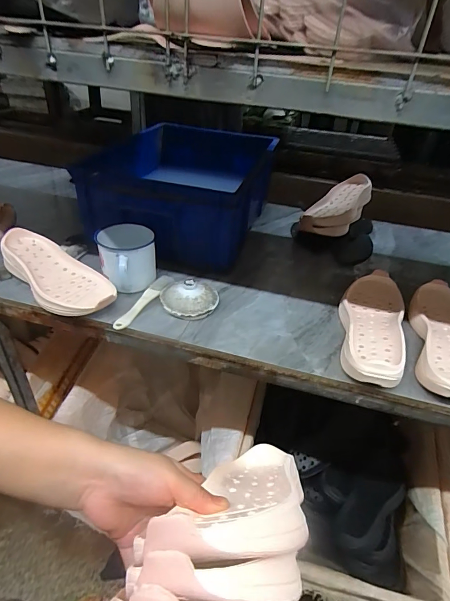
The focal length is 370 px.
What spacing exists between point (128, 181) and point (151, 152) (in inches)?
19.67

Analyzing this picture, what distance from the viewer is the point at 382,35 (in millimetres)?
419

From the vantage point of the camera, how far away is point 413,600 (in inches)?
27.82

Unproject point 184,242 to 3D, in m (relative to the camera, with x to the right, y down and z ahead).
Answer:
(-0.082, -0.118, 0.738)

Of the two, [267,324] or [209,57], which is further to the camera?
[267,324]

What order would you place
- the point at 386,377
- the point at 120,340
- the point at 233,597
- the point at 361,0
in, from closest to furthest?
the point at 233,597
the point at 361,0
the point at 386,377
the point at 120,340

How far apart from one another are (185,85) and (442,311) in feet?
1.84

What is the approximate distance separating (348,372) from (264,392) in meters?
0.54

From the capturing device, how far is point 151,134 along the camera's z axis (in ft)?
3.66

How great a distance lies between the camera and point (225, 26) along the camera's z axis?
0.32m

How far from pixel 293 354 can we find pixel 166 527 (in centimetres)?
40.1

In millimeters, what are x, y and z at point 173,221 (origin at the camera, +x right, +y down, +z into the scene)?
(-101, -155, 721)

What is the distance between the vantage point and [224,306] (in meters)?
0.68

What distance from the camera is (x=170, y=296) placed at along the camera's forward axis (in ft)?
2.12

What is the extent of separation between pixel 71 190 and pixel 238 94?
0.89 m

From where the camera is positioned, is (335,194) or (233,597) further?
(335,194)

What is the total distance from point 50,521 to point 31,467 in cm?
118.3

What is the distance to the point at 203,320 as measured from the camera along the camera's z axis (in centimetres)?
64.0

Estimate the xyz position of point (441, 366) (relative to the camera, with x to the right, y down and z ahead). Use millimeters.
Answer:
(318, 96, 537)

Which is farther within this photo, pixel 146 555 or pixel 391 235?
pixel 391 235

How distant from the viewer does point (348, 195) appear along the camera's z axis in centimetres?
96.3

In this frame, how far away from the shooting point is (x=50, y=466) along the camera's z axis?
0.30 meters

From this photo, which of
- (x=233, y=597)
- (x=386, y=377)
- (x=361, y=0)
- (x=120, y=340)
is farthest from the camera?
(x=120, y=340)
